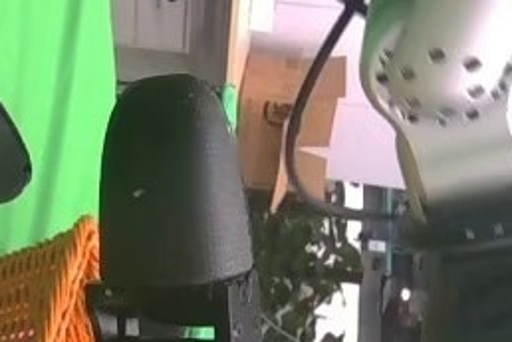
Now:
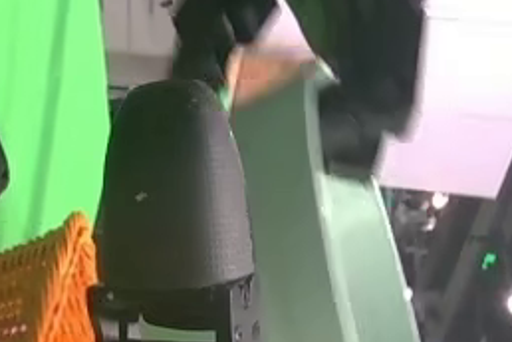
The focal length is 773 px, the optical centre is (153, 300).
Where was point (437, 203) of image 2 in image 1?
hidden
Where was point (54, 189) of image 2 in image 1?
[64, 191]
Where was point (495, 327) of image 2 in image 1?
hidden
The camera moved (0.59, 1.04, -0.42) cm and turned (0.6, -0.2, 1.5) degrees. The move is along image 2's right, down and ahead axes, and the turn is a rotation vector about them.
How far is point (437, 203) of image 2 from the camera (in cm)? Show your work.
Match in image 1: hidden, so can't triangulate
Estimated depth ~ 527.9 cm
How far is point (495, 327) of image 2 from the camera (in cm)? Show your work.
Match in image 1: hidden, so can't triangulate
Estimated depth ~ 535.1 cm
